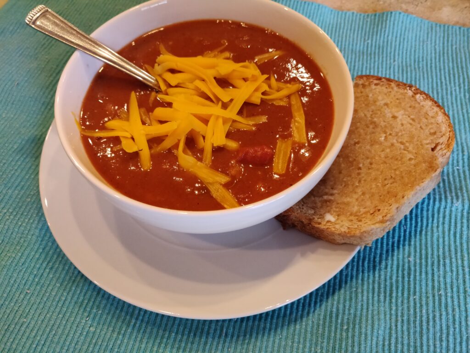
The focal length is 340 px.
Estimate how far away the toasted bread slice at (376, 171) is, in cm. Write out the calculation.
Endpoints: (418, 88), (332, 243)
True size ≈ 10.9 cm
Size in pixels = sqrt((418 - 332)^2 + (243 - 88)^2) = 177 px
Distance from the camera = focal length * true size / size in pixels = 340 * 10.9 / 177 = 20.9 cm
